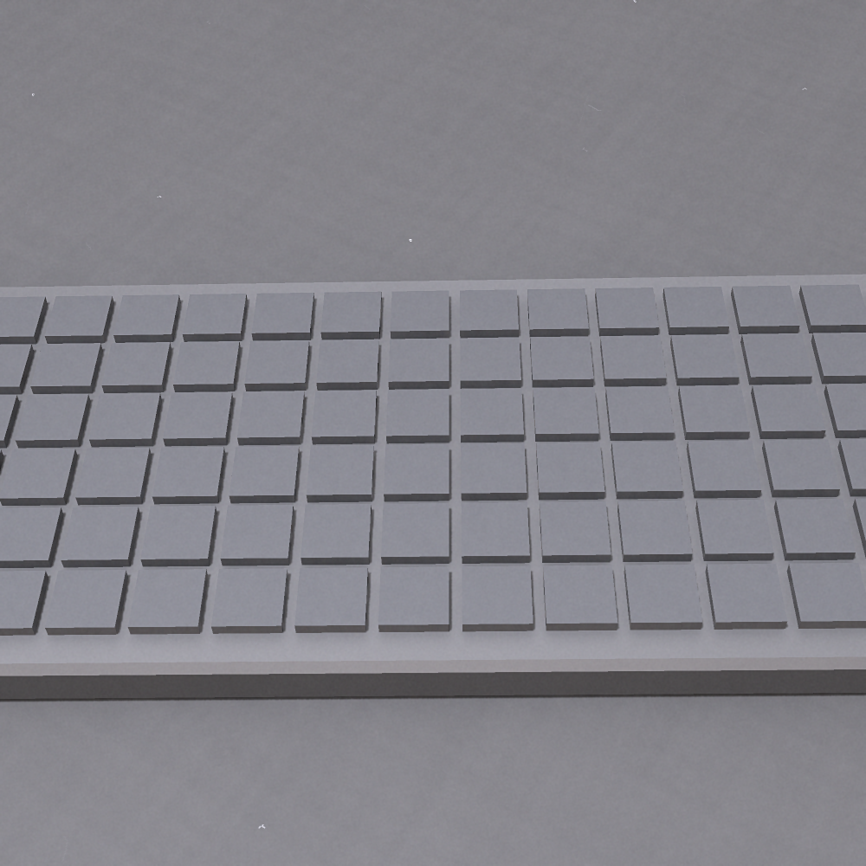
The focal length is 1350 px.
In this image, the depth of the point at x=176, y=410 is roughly 0.351 meters.
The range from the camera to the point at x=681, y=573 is 0.313 meters.
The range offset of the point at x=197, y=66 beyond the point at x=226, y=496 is 0.150 meters.
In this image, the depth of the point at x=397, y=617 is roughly 0.307 meters.
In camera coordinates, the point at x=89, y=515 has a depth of 0.329 meters.
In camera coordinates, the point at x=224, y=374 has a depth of 0.360 meters.
